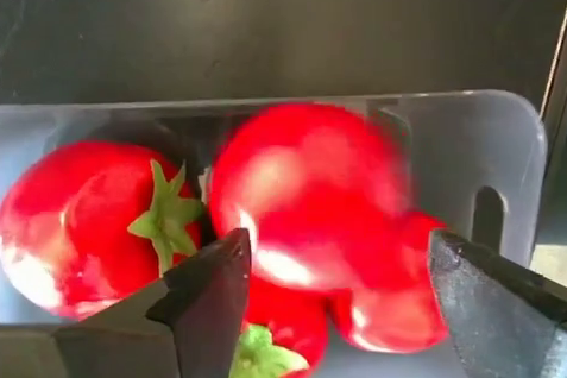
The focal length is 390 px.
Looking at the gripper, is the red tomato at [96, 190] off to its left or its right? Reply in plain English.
Horizontally, the red tomato at [96, 190] is offset from the gripper to the left.
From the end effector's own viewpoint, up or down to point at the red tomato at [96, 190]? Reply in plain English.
As shown by the wrist cam, the gripper reaches the red tomato at [96, 190] in aim by moving up.
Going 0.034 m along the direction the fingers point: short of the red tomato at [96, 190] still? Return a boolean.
False
